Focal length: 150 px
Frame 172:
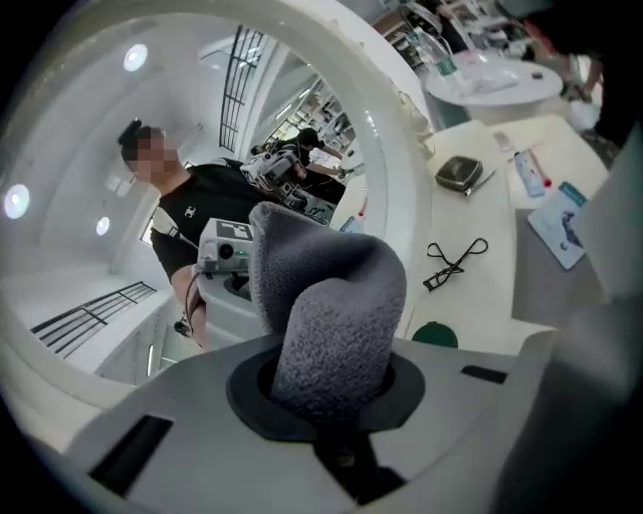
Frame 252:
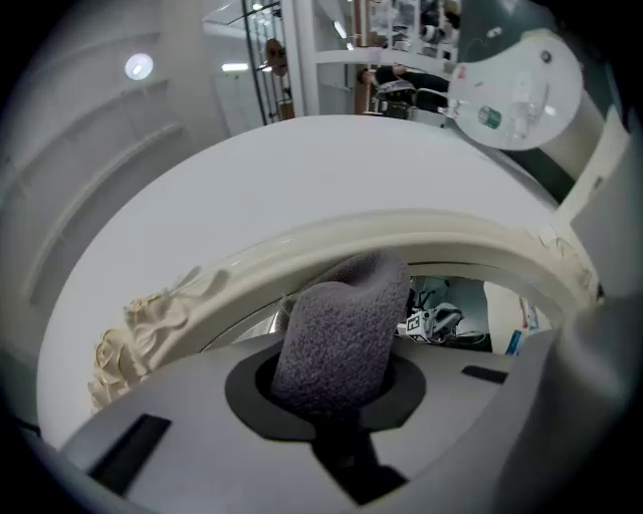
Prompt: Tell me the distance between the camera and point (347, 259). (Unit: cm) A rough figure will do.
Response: About 11 cm.

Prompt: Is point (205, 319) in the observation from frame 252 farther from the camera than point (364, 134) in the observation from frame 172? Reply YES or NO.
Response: NO.

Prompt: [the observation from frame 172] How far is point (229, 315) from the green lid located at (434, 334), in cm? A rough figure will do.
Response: About 21 cm.

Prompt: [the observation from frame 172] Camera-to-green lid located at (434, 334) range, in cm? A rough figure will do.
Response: About 14 cm.

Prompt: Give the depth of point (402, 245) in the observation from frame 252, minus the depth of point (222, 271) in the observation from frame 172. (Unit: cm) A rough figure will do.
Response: -4 cm.

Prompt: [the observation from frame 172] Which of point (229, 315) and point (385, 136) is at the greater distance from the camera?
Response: Point (385, 136).

